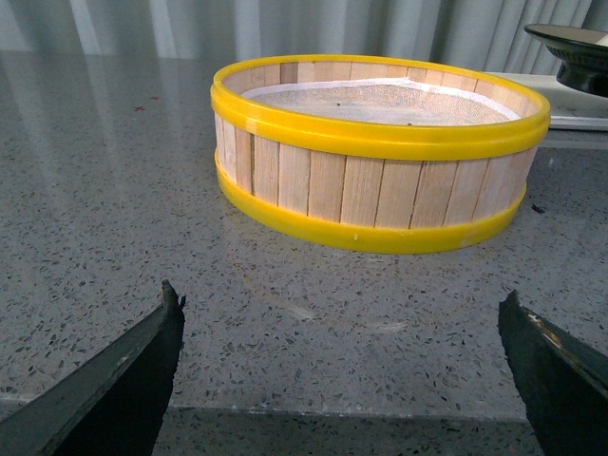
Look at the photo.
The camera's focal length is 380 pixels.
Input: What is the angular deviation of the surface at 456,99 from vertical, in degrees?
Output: 28
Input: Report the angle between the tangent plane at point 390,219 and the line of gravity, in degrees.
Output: 2
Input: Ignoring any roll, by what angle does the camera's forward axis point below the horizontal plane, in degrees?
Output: 32
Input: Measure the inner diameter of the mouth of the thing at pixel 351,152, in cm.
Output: 22
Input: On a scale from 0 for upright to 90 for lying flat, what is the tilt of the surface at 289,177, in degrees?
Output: 1
